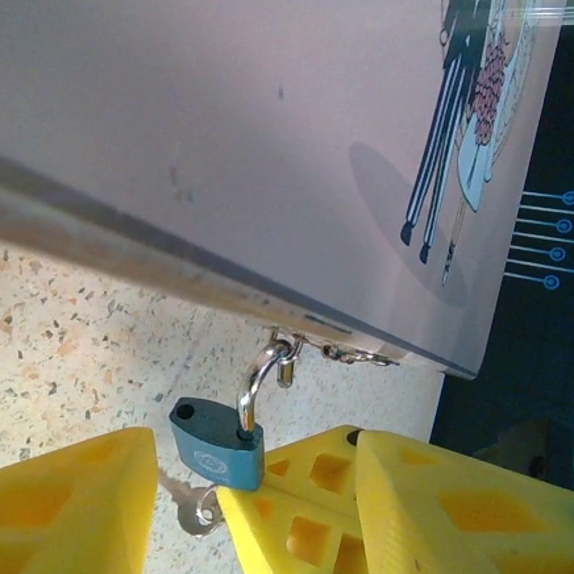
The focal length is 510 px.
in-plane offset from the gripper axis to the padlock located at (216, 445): left 10mm and down 27mm
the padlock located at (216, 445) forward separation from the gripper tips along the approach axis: 28mm
